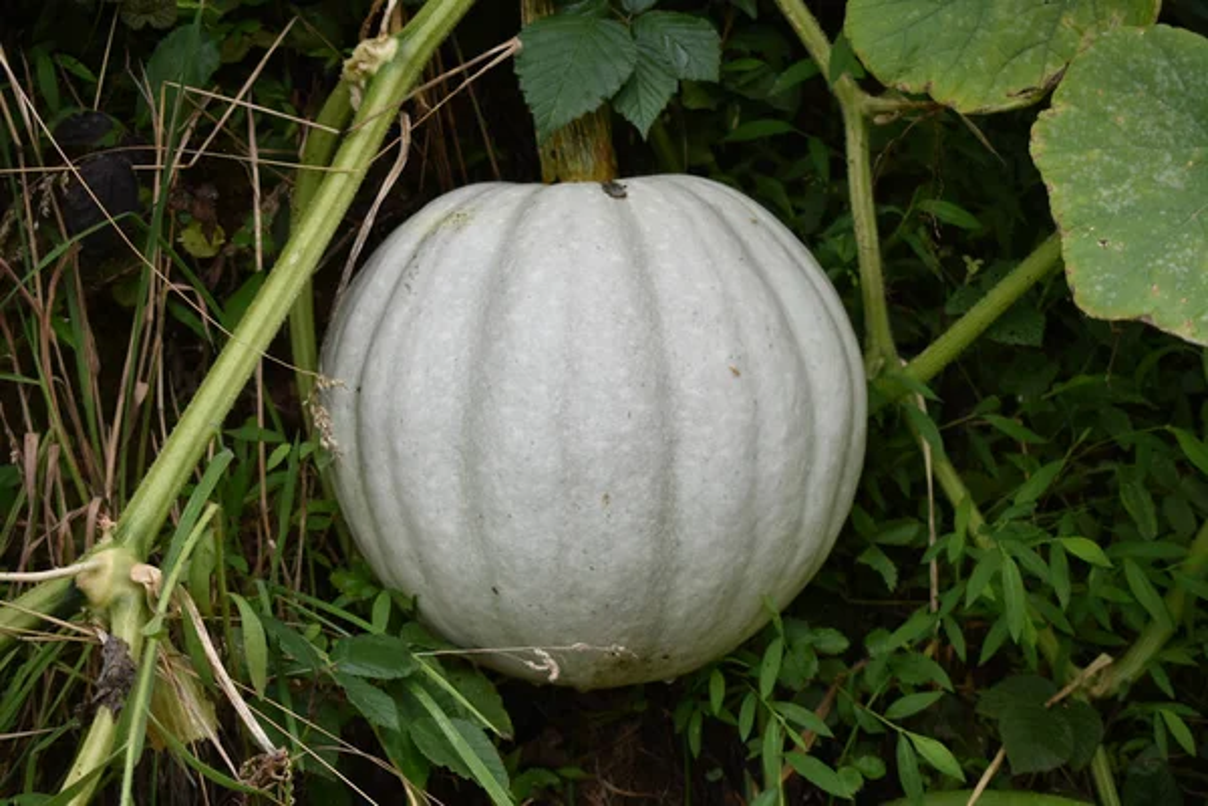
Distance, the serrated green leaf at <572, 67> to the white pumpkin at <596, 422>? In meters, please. 0.21 m
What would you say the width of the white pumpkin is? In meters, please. 0.29 m
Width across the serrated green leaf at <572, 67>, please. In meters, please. 0.06 m
